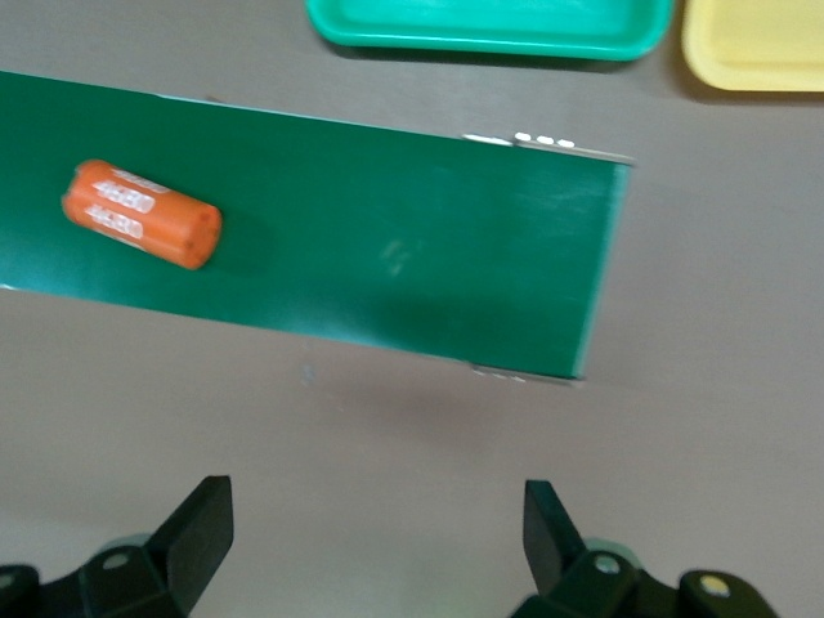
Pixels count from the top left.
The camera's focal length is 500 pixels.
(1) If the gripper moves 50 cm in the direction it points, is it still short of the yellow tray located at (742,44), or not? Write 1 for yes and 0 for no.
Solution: 0
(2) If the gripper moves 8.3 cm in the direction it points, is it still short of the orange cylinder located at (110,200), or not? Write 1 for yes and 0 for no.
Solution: 1
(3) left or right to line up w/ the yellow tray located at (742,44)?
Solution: right
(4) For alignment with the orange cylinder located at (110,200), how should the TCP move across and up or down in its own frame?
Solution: left by 0.182 m / up by 0.112 m
